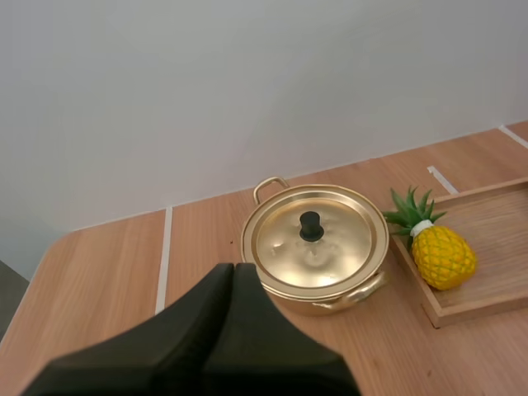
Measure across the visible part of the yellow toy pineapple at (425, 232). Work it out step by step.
Real size: about 12.4 cm
Opposite edges: (399, 195), (461, 283)
Size in pixels = sqrt((461 - 399)^2 + (283 - 195)^2) = 108 px
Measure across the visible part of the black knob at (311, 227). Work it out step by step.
Real size: about 3.3 cm
Opposite edges: (311, 211), (311, 241)
Size in pixels = 241 - 211 = 30 px
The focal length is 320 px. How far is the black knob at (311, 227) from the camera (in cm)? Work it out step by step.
Distance from the camera = focal length * real size / size in pixels = 320 * 3.3 / 30 = 35.2 cm
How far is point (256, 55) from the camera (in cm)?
42.8
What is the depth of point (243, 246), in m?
0.38
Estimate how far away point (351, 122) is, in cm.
52.3
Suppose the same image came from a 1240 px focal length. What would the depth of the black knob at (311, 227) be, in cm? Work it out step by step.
Distance from the camera = focal length * real size / size in pixels = 1240 * 3.3 / 30 = 136.4 cm
